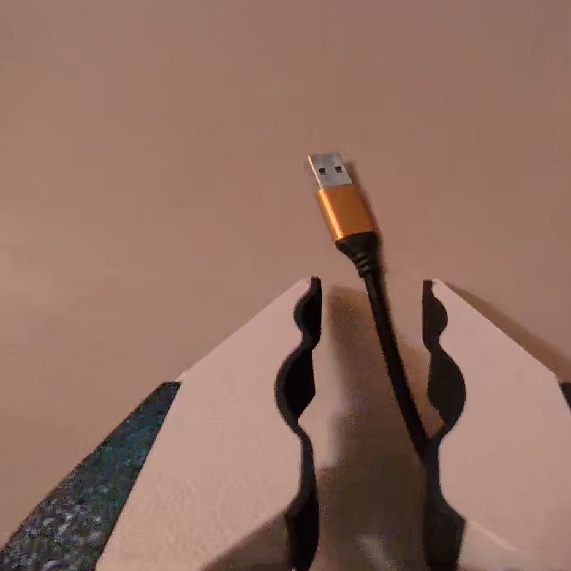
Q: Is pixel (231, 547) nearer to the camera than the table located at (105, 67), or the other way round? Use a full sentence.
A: Between the table located at (105, 67) and pixel (231, 547), the one closer to the camera is pixel (231, 547).
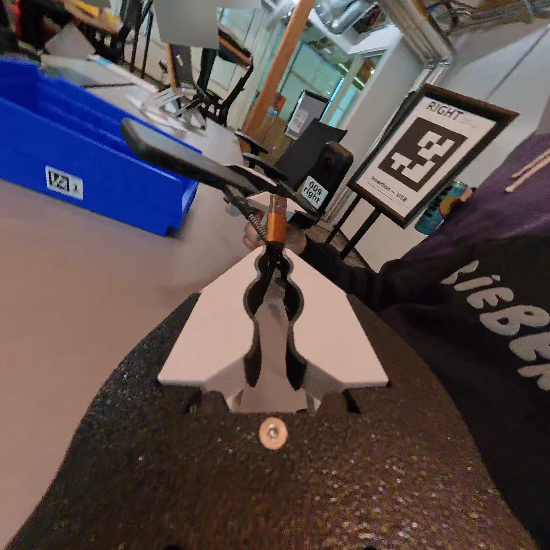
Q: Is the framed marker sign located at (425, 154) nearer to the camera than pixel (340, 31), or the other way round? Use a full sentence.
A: Between pixel (340, 31) and the framed marker sign located at (425, 154), the one closer to the camera is the framed marker sign located at (425, 154).
